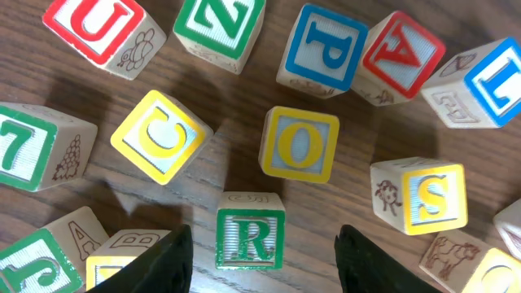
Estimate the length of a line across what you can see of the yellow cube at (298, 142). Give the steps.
Physical size ≈ 2.9 cm
Opposite edges: (292, 178), (304, 111)
Apparent size = √((304 − 292)² + (178 − 111)²) = 68 px
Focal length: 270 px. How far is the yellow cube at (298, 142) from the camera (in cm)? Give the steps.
Depth = focal length × physical size / apparent size = 270 × 2.9 / 68 = 11.5 cm
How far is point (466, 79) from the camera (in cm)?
11.7
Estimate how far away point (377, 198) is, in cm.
14.3
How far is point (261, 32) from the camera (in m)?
0.139
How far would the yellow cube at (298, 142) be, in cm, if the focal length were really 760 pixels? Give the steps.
Depth = focal length × physical size / apparent size = 760 × 2.9 / 68 = 32.4 cm
